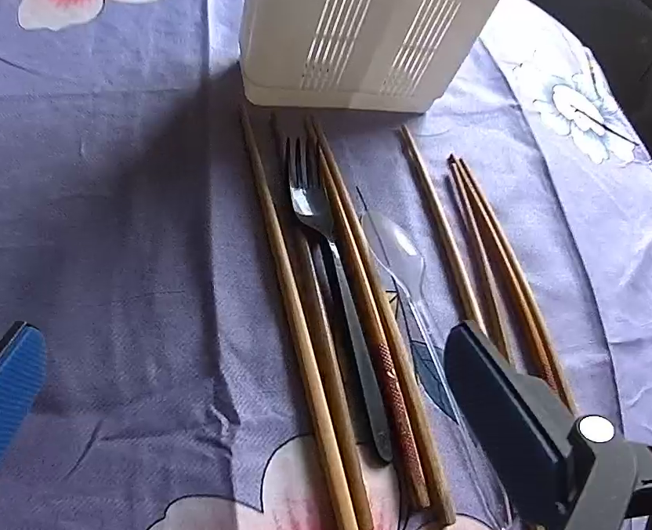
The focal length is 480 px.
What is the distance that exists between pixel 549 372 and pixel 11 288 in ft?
0.923

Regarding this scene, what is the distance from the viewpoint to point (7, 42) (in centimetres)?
24.6

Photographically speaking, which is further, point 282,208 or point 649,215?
point 649,215

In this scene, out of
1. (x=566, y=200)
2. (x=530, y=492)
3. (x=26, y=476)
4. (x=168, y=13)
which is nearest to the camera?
(x=530, y=492)

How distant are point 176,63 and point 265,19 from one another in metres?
0.086

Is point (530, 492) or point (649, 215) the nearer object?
point (530, 492)

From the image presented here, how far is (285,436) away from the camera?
0.200m

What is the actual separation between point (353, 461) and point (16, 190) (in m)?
0.210

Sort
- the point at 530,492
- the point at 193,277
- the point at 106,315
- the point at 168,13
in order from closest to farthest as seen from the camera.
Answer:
1. the point at 530,492
2. the point at 106,315
3. the point at 193,277
4. the point at 168,13

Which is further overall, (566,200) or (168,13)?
(566,200)

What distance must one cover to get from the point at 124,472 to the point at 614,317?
306mm

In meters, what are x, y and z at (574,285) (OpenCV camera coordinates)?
(0.166, 0.019, 0.291)

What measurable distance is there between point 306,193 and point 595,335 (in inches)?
8.24

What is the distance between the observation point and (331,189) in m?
0.262

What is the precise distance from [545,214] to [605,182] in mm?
102

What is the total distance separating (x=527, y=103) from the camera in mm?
375

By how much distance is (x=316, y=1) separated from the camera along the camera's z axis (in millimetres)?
214

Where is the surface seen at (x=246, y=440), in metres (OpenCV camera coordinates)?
(-0.031, 0.075, 0.194)

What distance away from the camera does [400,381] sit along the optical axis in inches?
8.88

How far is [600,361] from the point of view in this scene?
0.888ft

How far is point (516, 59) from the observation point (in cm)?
40.4

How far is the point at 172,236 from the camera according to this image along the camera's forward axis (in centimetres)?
22.5

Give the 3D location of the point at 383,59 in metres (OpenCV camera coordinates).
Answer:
(0.036, -0.117, 0.261)
